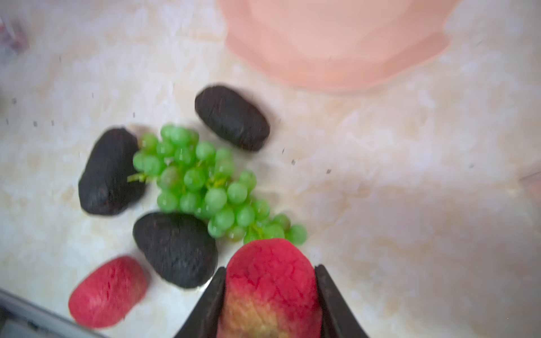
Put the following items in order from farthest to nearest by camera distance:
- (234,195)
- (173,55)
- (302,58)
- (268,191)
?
(173,55) → (302,58) → (268,191) → (234,195)

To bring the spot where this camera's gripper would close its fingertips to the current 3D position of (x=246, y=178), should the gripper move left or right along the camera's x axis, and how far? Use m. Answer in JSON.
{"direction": "left", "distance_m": 0.020}

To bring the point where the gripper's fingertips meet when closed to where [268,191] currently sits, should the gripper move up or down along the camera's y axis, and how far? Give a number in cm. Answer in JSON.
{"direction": "up", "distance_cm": 2.6}

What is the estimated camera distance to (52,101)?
0.879 ft

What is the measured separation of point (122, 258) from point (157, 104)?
0.175 metres

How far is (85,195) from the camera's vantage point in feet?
0.601

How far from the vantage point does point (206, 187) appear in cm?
18.1

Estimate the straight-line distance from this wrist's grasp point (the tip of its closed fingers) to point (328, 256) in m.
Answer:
0.123

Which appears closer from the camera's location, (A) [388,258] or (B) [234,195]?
(B) [234,195]

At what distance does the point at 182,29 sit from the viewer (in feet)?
0.892

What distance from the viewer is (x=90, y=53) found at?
0.279m

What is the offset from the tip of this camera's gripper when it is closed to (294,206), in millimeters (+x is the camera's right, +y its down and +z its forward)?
(29, -12, 113)

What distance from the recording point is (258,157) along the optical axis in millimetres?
223

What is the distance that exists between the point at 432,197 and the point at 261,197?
178 millimetres

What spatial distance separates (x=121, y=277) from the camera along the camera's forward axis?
0.561 ft

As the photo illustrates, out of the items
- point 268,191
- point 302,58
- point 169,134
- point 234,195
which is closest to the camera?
point 234,195

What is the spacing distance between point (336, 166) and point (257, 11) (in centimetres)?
20.4

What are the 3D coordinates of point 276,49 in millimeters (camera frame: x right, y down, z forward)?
(9, -136, 230)

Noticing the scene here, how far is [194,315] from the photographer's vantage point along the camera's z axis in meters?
0.065

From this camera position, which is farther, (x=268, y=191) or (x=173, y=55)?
(x=173, y=55)

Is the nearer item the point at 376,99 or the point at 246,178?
the point at 246,178

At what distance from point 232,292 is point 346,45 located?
0.269m

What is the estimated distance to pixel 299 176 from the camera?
21.4 centimetres

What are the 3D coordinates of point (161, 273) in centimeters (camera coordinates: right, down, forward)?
(-9.2, 8.4, 16.2)

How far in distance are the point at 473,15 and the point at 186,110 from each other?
37.4 cm

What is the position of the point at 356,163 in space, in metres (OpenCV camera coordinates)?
(0.097, -0.006, 0.210)

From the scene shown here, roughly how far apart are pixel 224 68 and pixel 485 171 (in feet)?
1.037
